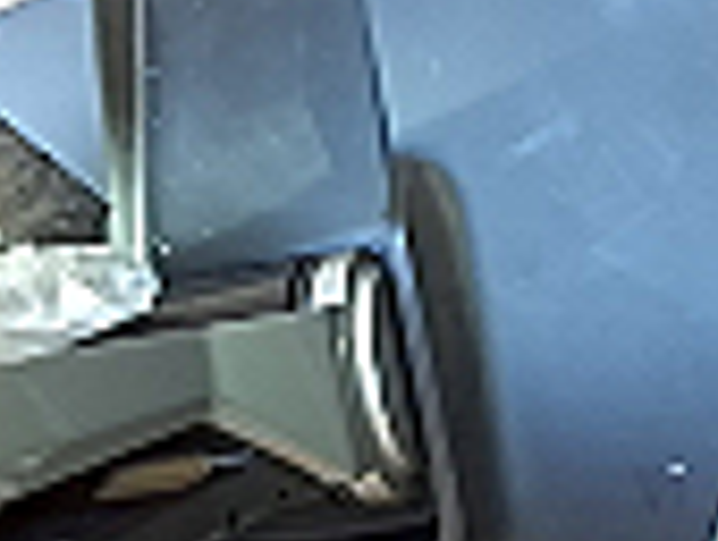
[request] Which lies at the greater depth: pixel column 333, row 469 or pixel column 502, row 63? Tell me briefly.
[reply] Pixel column 502, row 63.
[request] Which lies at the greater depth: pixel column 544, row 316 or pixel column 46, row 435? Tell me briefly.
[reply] Pixel column 544, row 316.
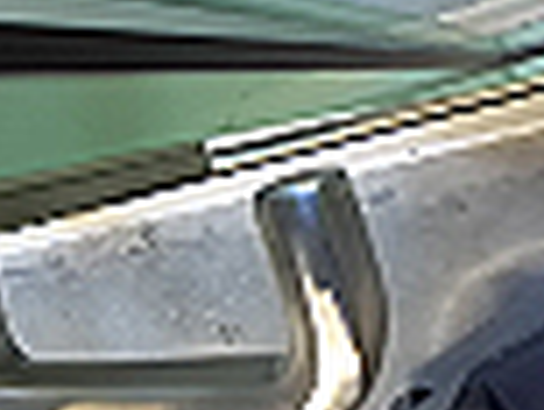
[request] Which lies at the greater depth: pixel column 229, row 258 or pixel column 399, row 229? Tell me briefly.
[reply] Pixel column 229, row 258.
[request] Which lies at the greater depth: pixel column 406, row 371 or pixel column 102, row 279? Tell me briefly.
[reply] Pixel column 102, row 279.
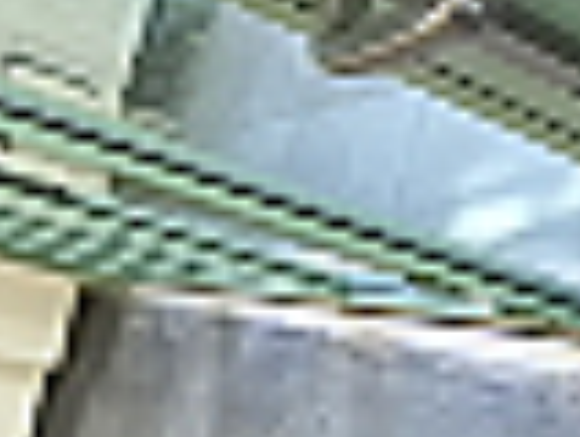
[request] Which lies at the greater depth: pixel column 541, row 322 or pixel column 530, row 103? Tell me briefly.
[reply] Pixel column 541, row 322.
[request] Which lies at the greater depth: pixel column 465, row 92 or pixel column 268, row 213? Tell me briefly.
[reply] Pixel column 268, row 213.
